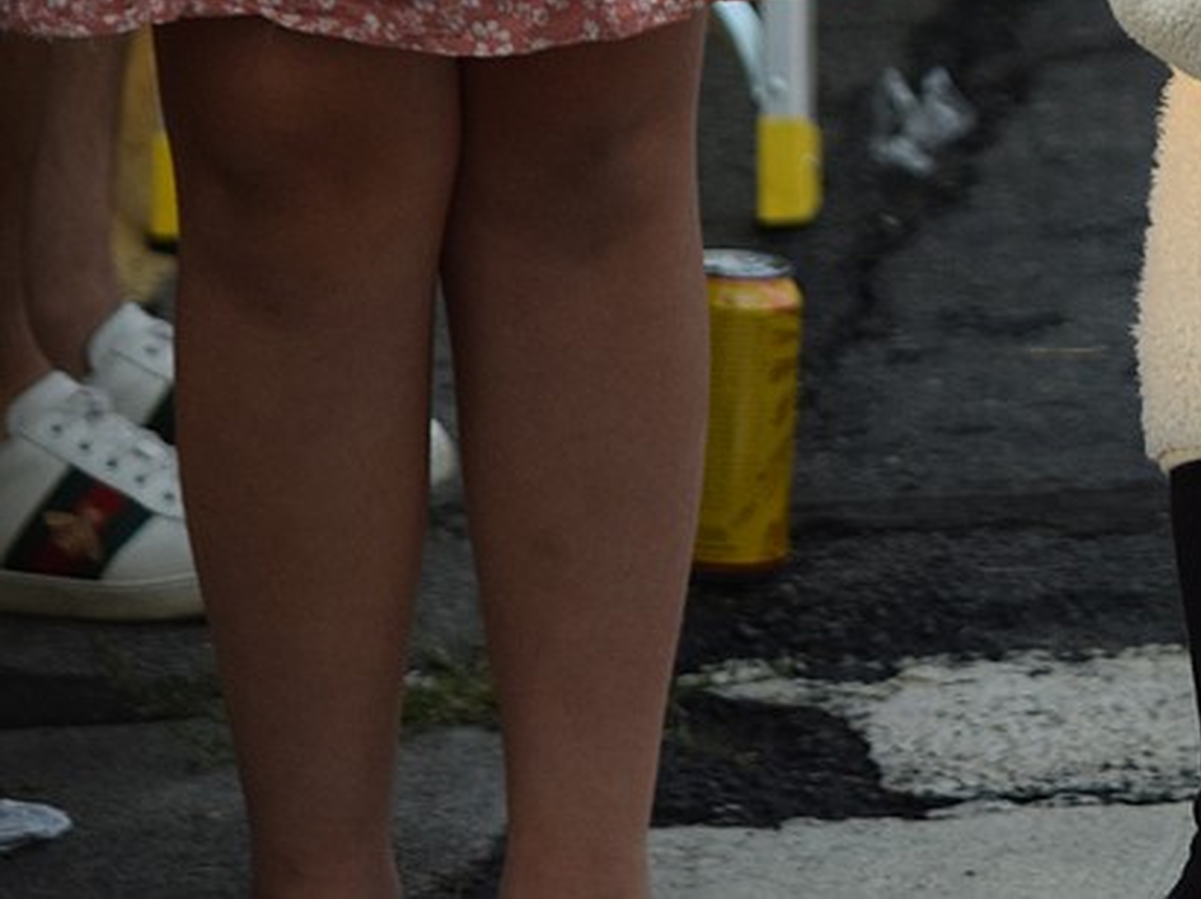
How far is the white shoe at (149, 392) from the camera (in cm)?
787.1
